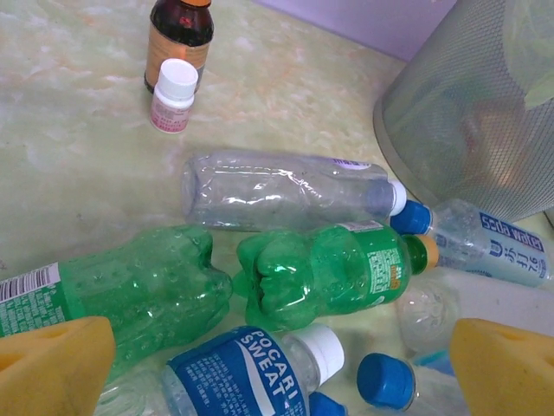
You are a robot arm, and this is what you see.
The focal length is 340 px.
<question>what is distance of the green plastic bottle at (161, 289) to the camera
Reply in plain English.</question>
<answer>Looks like 153 millimeters.</answer>
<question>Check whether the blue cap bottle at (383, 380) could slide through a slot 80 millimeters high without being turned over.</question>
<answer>yes</answer>
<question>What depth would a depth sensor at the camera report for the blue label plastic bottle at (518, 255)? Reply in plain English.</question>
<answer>Roughly 290 millimeters.</answer>
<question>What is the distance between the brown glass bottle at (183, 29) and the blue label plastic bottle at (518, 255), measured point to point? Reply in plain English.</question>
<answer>The distance is about 321 millimeters.</answer>
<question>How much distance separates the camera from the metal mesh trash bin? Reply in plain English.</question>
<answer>290 millimeters or so.</answer>
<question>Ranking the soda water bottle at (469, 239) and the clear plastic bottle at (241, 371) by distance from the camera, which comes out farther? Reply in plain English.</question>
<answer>Looks like the soda water bottle.</answer>
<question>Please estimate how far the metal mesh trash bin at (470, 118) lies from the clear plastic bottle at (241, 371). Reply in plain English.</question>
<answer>It's about 274 millimeters.</answer>
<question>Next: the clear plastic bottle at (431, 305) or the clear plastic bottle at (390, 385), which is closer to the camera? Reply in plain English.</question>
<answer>the clear plastic bottle at (390, 385)</answer>
